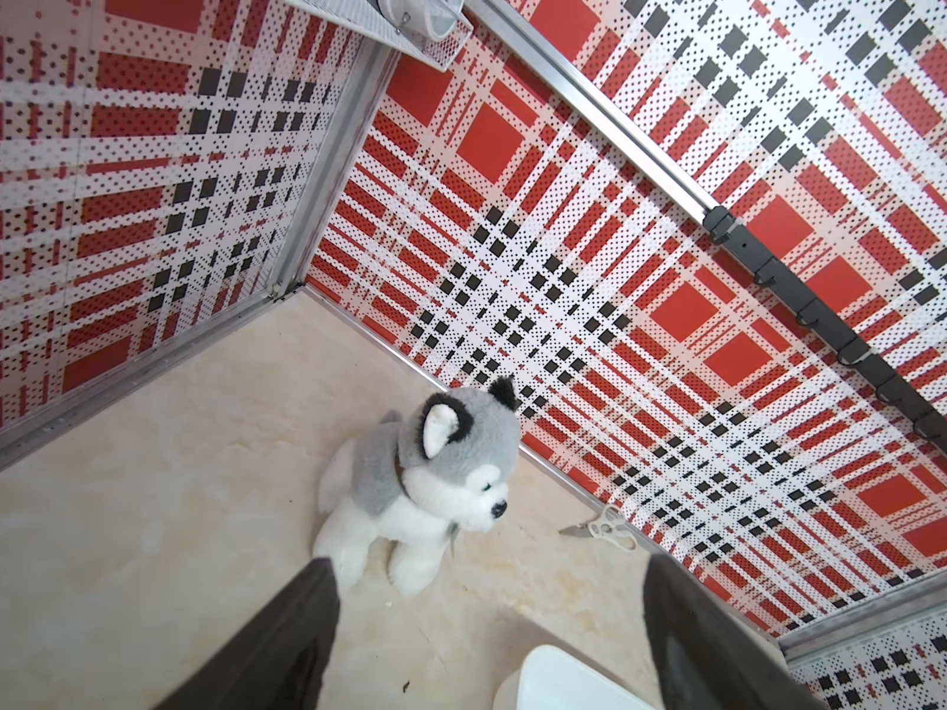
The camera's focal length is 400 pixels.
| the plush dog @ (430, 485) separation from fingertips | 24.5 cm. |
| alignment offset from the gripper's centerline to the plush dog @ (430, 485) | 4.7 cm to the left and 15.3 cm down. |
